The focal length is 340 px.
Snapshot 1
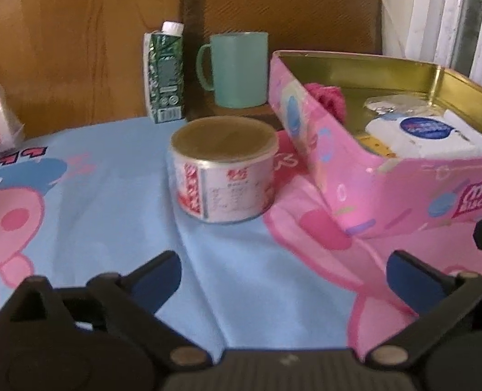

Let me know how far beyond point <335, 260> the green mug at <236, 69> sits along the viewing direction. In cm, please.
21.3
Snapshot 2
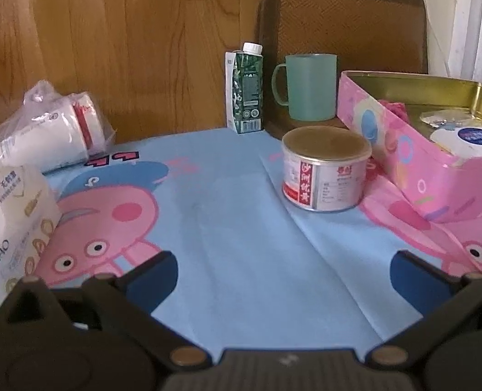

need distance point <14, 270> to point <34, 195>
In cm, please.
7.9
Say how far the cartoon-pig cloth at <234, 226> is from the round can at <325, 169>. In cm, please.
9.4
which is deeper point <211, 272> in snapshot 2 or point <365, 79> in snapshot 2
point <365, 79> in snapshot 2
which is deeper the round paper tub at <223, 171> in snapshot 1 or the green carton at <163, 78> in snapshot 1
green carton
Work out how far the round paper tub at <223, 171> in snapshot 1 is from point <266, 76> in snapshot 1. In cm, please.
25.8
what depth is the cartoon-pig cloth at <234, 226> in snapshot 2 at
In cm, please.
29.8
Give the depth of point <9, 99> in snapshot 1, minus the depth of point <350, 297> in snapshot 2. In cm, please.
18.2
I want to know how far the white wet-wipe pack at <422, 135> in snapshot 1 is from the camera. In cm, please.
27.8
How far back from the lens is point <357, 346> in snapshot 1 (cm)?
17.4
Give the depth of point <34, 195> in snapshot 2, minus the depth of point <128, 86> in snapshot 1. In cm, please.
-20.1
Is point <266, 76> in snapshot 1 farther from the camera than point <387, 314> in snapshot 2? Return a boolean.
True
